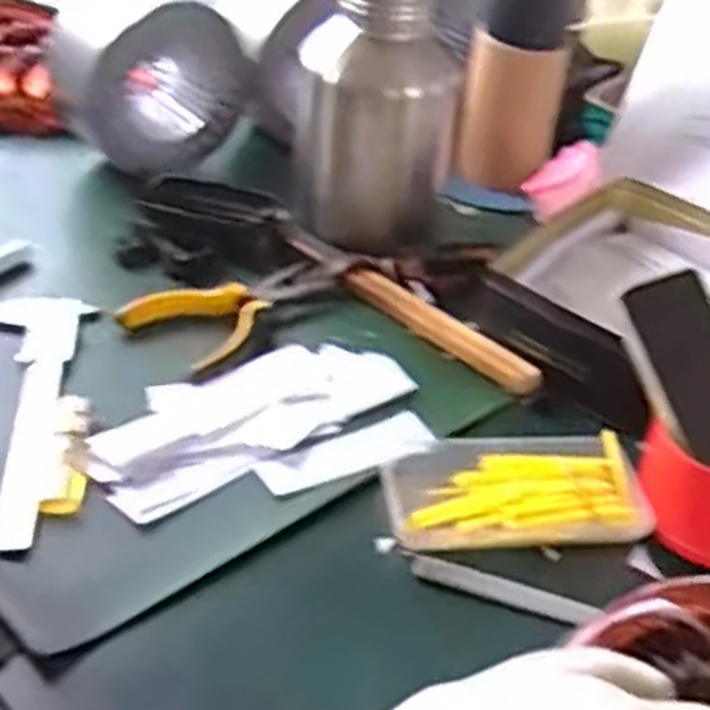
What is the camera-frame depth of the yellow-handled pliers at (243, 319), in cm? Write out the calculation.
Edge pixels: (113, 318), (349, 268)
True size parallel to the image plane ≈ 16.8 cm
Size in pixels = √((349 - 113)² + (318 - 268)²) = 241 px
Focal length ≈ 1020 px
Depth = focal length × true size / size in pixels = 1020 × 16.8 / 241 = 71.1 cm
